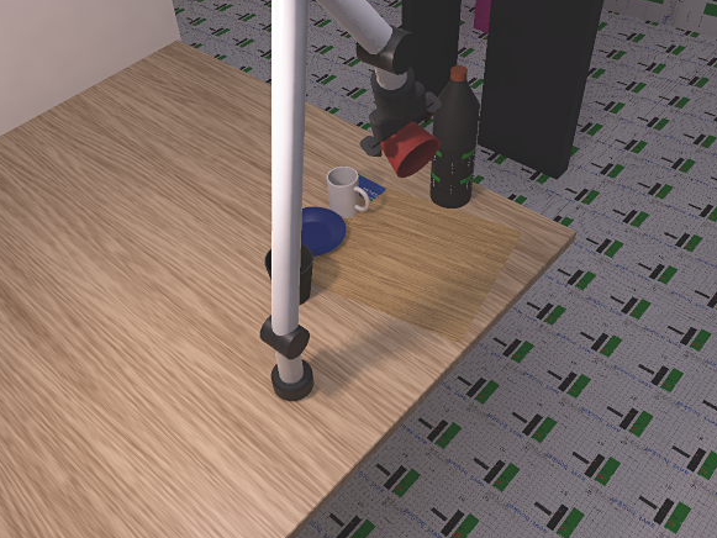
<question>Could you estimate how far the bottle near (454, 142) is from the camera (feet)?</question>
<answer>4.6 feet.</answer>
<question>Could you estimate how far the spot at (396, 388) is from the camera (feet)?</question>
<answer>4.1 feet.</answer>
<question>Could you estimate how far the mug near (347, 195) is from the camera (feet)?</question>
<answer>4.9 feet.</answer>
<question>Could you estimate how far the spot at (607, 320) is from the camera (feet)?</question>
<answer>7.6 feet.</answer>
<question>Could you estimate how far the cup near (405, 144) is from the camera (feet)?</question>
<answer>3.7 feet.</answer>
